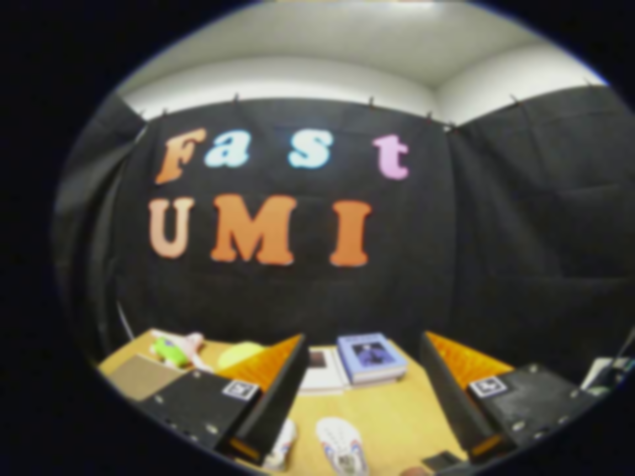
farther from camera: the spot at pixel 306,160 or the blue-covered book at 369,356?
The spot at pixel 306,160, it's more distant.
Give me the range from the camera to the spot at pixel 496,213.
It's about 69.1 cm away.
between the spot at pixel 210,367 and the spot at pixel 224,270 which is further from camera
The farther one is the spot at pixel 224,270.
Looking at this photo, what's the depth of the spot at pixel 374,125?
96.3 cm from the camera.
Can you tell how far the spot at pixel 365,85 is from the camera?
The spot at pixel 365,85 sits about 117.0 cm away.
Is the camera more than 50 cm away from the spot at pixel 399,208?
Yes.
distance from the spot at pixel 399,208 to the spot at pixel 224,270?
82.9 cm
